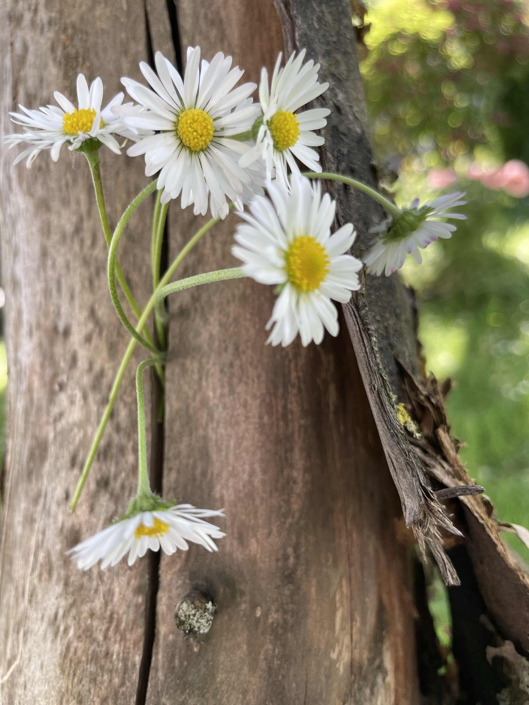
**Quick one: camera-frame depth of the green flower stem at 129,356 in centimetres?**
about 14.3 centimetres

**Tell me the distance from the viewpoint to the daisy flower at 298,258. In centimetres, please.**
about 10.4 centimetres

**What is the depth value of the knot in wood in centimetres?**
about 14.0 centimetres

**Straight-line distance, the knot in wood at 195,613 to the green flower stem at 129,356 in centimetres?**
about 4.9 centimetres

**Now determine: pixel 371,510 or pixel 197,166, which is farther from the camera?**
pixel 371,510

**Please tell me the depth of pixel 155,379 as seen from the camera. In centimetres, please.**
about 15.9 centimetres

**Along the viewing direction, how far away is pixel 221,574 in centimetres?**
about 14.6 centimetres

